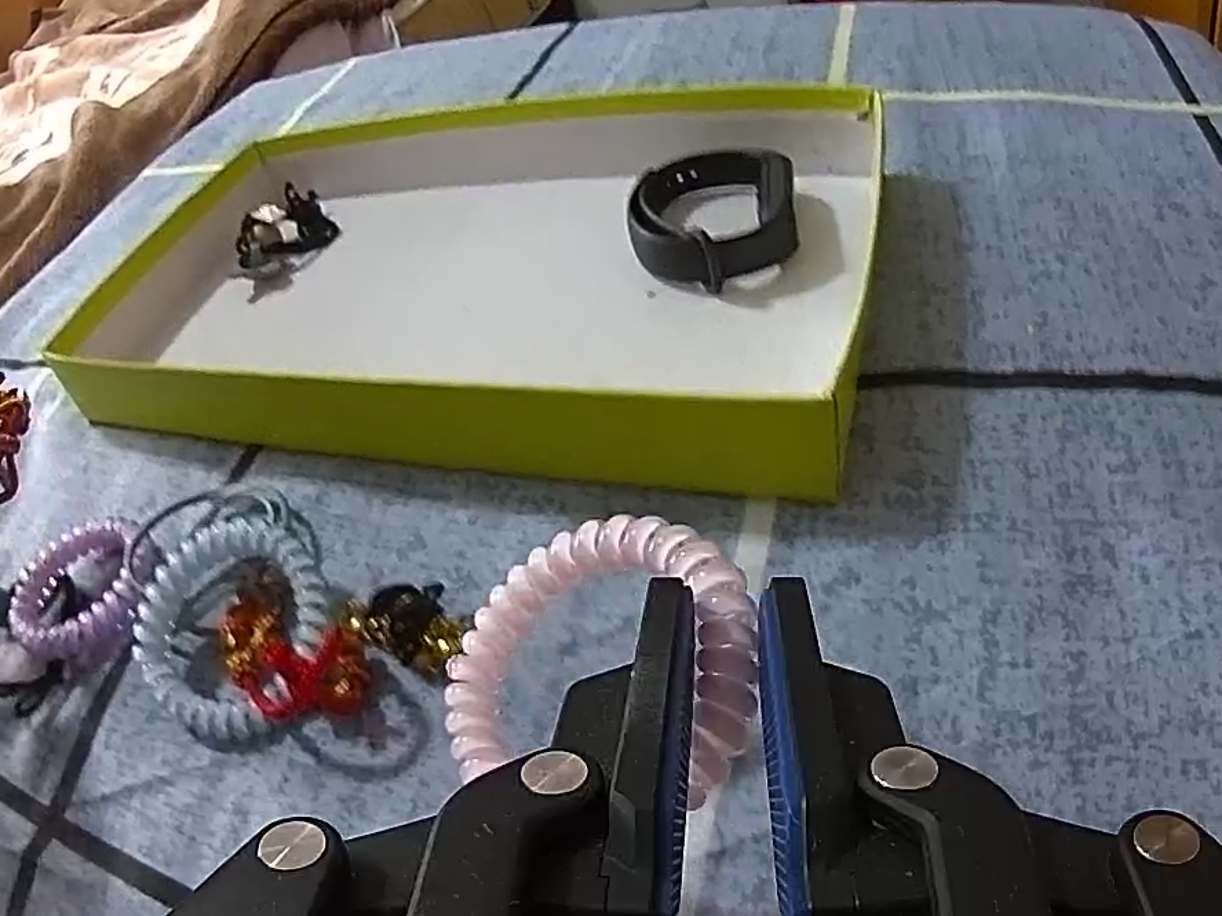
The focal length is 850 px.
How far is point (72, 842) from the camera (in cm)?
13.7
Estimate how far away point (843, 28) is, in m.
0.388
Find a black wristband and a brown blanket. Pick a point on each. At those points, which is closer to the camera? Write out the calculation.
Black wristband: at (681, 255), depth ≈ 24.3 cm
Brown blanket: at (183, 62), depth ≈ 83.3 cm
Compare the depths: 24.3 < 83.3
Answer: black wristband
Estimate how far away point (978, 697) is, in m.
0.150
